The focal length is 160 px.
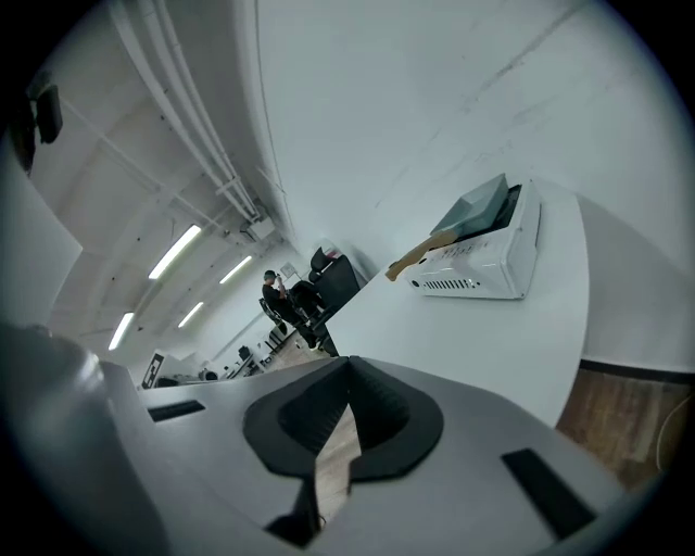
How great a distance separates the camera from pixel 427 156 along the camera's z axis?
1.403 ft

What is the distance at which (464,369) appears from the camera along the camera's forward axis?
6.96 inches

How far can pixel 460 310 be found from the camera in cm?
26.8

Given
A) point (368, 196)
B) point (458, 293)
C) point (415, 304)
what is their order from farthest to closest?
point (368, 196) → point (415, 304) → point (458, 293)

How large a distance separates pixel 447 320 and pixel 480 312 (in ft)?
0.206

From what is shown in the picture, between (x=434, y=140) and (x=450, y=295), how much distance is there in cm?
45.7

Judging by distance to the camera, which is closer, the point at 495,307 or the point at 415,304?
the point at 495,307

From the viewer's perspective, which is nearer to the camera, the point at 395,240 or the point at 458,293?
the point at 458,293

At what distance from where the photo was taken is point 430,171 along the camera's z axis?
1.514 ft

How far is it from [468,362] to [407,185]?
0.639m

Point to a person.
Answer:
[272, 287]

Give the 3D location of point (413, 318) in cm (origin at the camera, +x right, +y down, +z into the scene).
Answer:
(15.1, 9.0, 36.6)

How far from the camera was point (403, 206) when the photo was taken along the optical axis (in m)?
0.692

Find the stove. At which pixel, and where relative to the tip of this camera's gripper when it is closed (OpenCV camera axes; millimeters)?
(484, 261), offset (205, -81, 91)

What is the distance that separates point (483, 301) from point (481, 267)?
0.242ft

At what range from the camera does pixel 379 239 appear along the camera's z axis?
1.063 metres

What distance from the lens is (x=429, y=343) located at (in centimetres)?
26.6

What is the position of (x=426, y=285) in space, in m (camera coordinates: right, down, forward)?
(0.172, 0.010, 0.345)

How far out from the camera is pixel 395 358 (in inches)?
11.83
